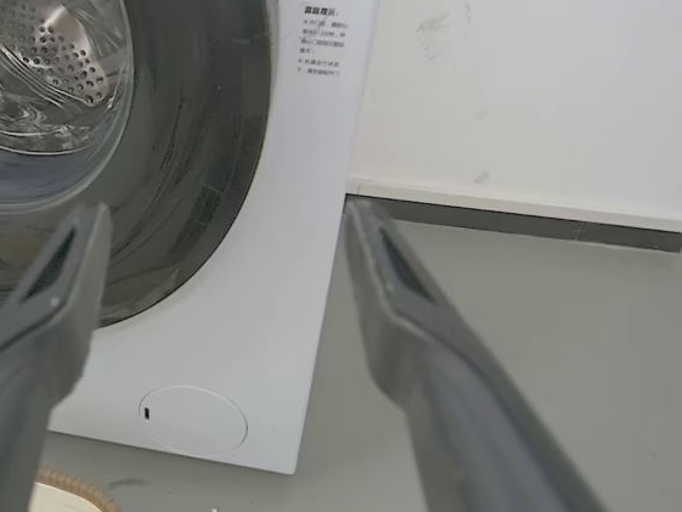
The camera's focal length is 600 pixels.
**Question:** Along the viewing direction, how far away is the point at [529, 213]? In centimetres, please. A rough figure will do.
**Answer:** ~118 cm

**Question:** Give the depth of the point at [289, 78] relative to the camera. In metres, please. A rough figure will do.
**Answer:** ~0.41 m

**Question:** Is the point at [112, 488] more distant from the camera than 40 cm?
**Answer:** Yes

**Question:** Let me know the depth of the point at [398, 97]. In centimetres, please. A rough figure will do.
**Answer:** ~105 cm

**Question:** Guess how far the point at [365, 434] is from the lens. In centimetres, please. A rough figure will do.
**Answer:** ~78 cm

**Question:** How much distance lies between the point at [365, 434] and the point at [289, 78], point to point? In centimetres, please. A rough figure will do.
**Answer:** ~50 cm

